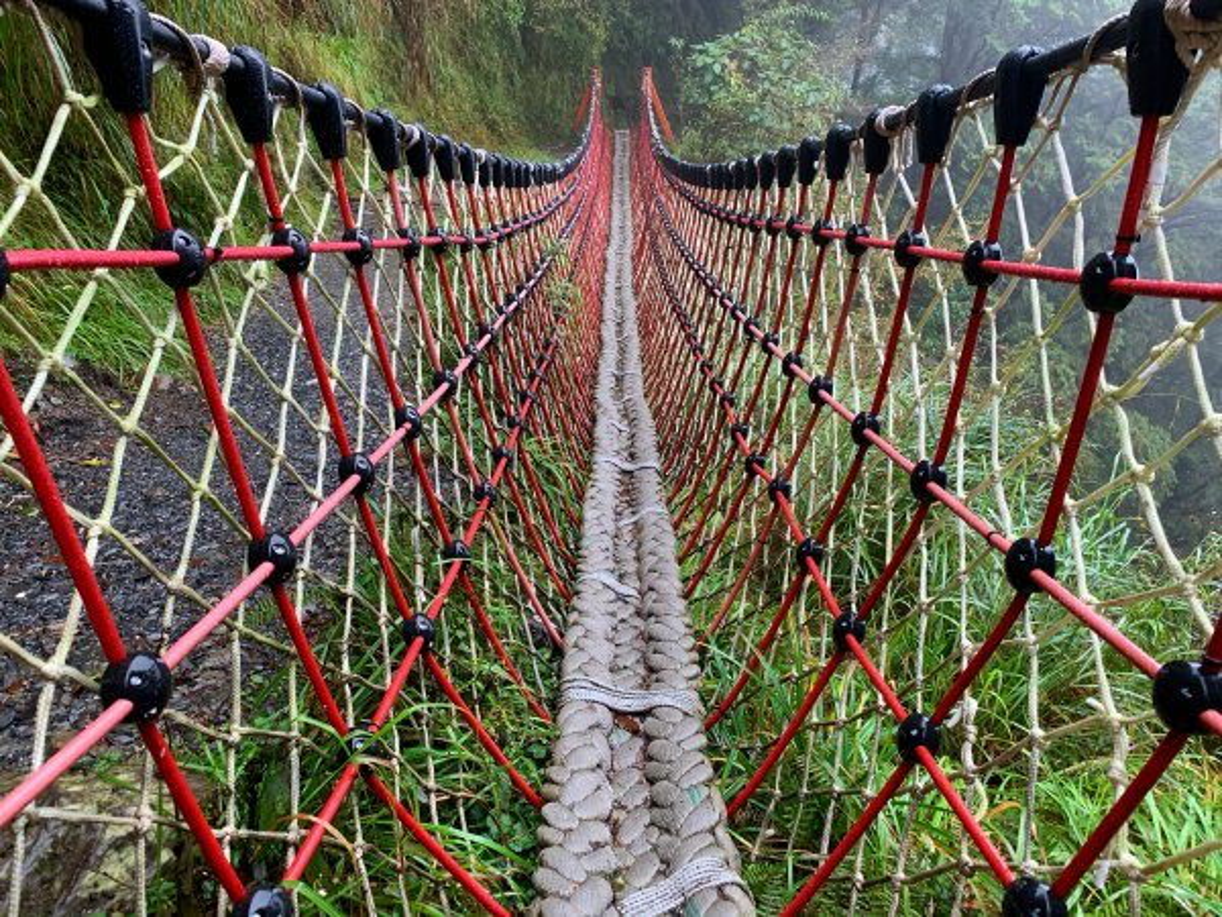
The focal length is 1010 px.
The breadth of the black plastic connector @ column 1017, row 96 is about 50mm.
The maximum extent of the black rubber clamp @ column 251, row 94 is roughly 102mm.
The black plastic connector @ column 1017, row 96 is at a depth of 1074mm.
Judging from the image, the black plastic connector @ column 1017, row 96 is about 108mm long.
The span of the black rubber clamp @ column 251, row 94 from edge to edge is 48mm.
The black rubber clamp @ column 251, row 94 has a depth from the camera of 1066mm.
